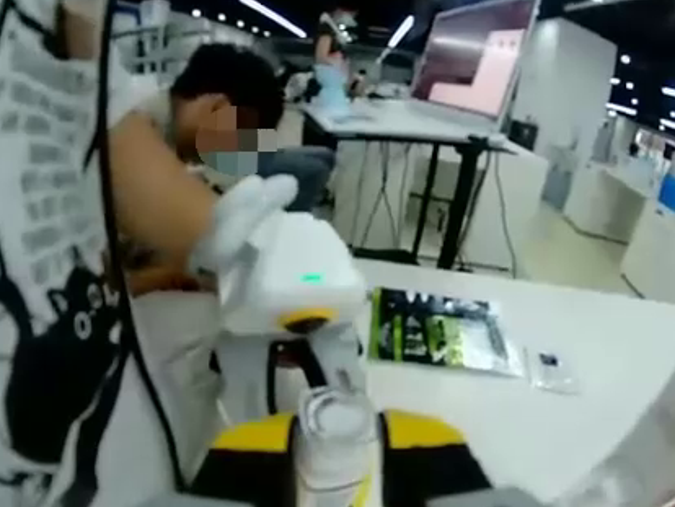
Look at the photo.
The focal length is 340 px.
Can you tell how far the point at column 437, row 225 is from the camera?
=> I'd estimate 90.4 inches.
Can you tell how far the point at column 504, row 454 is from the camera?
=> I'd estimate 8.7 inches.
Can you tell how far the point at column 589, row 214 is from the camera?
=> I'd estimate 104.1 inches.
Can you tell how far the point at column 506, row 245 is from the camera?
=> I'd estimate 76.6 inches.
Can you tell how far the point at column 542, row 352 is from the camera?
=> I'd estimate 12.9 inches.
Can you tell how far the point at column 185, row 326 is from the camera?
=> I'd estimate 12.4 inches.
